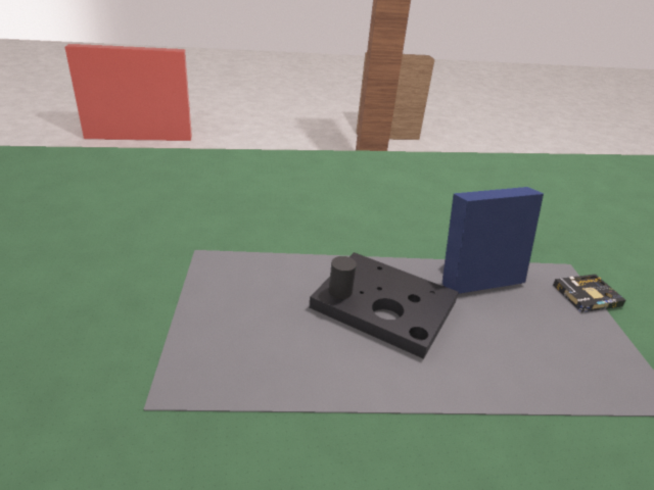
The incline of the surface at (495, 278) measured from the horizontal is 79 deg.
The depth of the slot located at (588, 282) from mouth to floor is 0.4 cm.
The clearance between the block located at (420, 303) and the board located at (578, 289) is 19.2 cm.
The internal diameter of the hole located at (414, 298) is 2.0 cm.
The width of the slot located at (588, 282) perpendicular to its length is 2.7 cm.
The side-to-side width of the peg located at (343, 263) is 3.7 cm.
